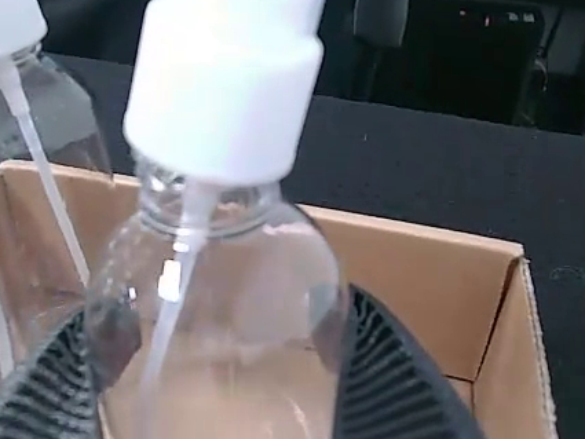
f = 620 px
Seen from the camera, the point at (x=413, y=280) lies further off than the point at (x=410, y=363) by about 7.1 centimetres.
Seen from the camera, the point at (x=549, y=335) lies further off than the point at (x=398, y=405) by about 10.9 centimetres.
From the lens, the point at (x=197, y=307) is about 9.9 centimetres away.
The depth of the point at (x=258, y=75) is 8.4 centimetres.
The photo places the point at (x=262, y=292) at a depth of 10.1 centimetres.
